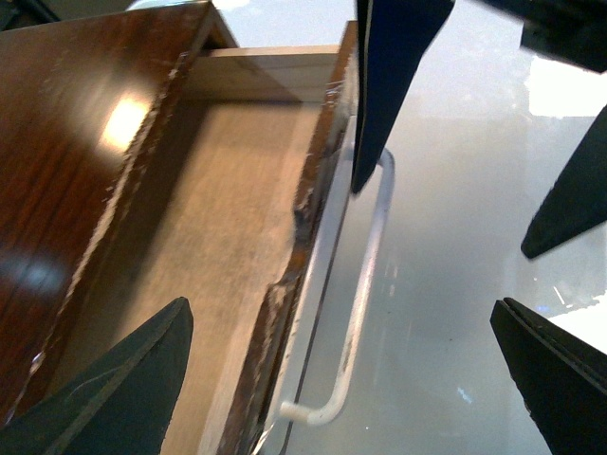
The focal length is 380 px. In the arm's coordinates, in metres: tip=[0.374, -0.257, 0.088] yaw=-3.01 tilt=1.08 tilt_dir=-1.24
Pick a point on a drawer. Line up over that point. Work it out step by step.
Drawer: at (219, 237)
Where the gripper would land: (419, 402)
Error right in the picture ≈ -0.109 m
Error up in the picture ≈ 0.093 m
Picture right, in the arm's axes = (cos(yaw), sin(yaw)) = (cos(-3.01), sin(-3.01)) = (-0.991, -0.131)
Picture up, in the arm's axes = (-sin(yaw), cos(yaw)) = (0.131, -0.991)
Move = error right · picture right + error up · picture up = -0.109 · (-0.991, -0.131) + 0.093 · (0.131, -0.991) = (0.120, -0.078) m
Goal = tip + move = (0.374, -0.257) + (0.120, -0.078) = (0.494, -0.335) m
Length of the move = √(0.120² + (-0.078)²) = 0.143 m
Lined up already (within 0.02 m)? 0.143 ≥ 0.02, so no
